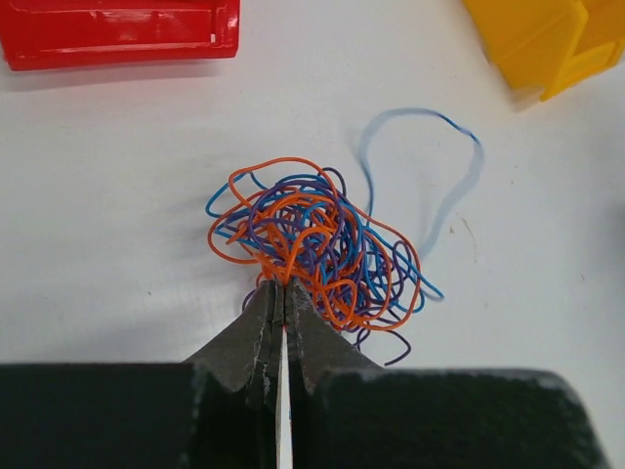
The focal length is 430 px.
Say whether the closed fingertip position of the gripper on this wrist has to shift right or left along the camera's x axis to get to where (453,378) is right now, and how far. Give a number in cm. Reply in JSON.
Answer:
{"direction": "right", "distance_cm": 2.3}

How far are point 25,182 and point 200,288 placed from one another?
0.108 m

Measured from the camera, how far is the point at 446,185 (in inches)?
13.44

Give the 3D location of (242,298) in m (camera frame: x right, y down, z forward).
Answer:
(-0.042, 0.038, 0.252)

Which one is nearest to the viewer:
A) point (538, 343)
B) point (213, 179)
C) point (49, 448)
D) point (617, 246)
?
point (49, 448)

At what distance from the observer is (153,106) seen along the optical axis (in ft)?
0.840

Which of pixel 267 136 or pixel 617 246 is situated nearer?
pixel 267 136

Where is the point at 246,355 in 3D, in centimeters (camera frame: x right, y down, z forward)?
(-1.3, 2.3, 8.3)

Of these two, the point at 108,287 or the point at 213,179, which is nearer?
the point at 108,287

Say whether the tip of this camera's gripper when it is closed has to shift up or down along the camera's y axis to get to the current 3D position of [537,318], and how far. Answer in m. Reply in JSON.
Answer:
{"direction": "down", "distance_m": 0.047}

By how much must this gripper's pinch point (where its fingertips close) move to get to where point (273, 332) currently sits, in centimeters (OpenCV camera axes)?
(0.2, 0.4, -5.0)

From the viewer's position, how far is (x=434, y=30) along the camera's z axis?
0.378 metres

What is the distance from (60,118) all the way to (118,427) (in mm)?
249

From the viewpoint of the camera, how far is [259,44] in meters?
0.300

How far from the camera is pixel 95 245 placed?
0.224 m

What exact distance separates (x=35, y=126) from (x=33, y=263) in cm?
7.6

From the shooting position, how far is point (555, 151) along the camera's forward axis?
1.335 ft

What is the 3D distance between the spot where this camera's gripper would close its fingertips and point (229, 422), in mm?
100

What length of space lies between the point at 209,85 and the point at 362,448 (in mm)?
278

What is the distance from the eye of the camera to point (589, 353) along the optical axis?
1.184 feet

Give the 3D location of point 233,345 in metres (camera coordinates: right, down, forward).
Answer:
(-0.017, 0.023, 0.089)

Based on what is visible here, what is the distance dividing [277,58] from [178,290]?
177 mm

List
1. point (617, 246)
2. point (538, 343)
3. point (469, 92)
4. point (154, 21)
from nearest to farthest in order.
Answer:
point (154, 21) → point (538, 343) → point (469, 92) → point (617, 246)

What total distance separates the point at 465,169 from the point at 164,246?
244 mm

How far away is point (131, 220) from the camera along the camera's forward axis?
0.771 feet

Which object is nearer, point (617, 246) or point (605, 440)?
point (605, 440)

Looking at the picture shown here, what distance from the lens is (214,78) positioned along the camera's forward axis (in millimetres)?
278
